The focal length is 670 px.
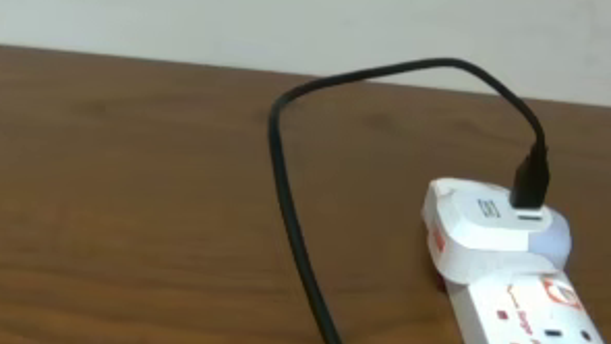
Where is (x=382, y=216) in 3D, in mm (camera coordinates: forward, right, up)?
(429, 49, -28)

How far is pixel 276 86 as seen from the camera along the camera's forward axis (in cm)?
58.7

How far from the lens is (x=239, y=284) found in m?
0.361

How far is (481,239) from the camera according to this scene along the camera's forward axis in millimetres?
353

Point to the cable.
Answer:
[336,332]

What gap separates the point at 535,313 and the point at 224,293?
6.24 inches

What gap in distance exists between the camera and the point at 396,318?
1.150ft

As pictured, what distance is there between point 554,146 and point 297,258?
27.3cm

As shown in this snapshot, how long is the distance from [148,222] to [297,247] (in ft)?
0.296

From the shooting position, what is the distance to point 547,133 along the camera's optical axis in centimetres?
57.3

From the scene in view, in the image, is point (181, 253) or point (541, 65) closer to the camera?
point (181, 253)

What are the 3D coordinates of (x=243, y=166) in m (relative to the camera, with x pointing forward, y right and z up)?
(0.467, -0.043, 0.004)

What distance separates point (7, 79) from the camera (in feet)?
1.795

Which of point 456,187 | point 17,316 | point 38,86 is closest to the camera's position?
point 17,316

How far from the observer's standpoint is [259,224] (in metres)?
0.410

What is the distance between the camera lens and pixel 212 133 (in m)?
0.501

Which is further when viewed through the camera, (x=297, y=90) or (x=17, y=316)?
(x=297, y=90)

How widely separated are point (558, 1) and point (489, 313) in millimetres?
359

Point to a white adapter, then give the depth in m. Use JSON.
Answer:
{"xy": [489, 226], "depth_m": 0.356}
